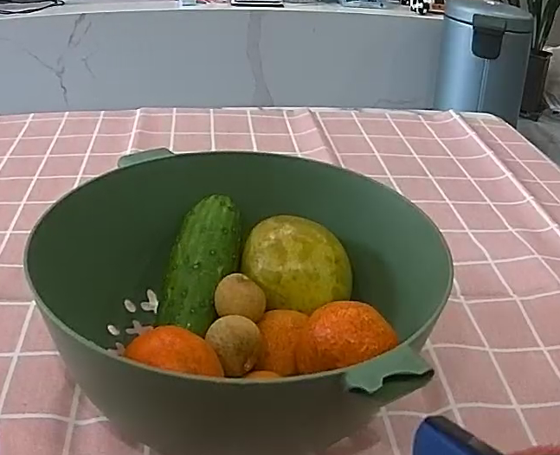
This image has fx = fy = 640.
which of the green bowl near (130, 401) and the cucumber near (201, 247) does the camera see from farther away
The cucumber is further away.
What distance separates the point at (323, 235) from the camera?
Estimated at 34.3 centimetres.
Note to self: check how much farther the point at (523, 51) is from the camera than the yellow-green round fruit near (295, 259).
About 123.0 centimetres.
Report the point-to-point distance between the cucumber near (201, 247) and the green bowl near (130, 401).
It comes to 11.2 centimetres.
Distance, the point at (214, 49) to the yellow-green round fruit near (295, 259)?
I'd say 155.0 centimetres.
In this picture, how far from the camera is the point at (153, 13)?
Looks like 169.8 centimetres.
